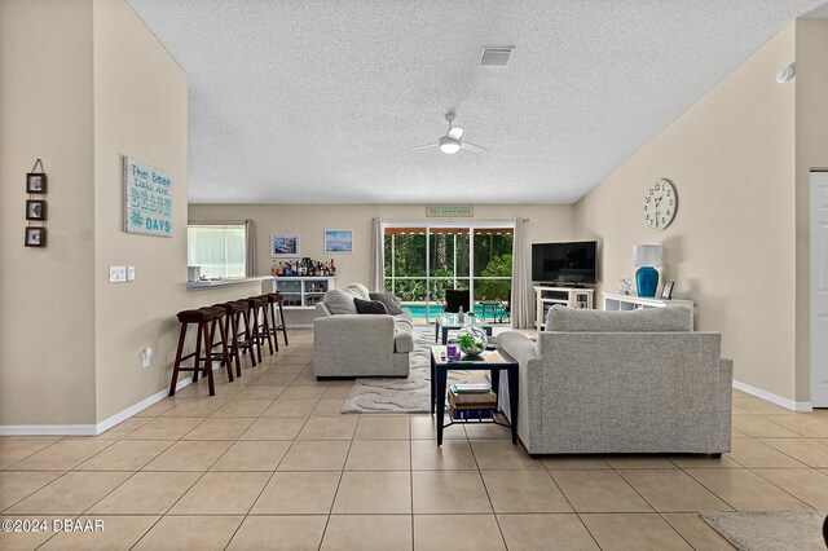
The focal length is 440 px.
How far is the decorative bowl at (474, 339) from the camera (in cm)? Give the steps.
Endpoints: (472, 325), (472, 357)
Real size ≈ 22.1 cm
Size in pixels = 357 - 325 = 32 px
Distance = focal length · real size / size in pixels = 440 · 22.1 / 32 = 303.9 cm
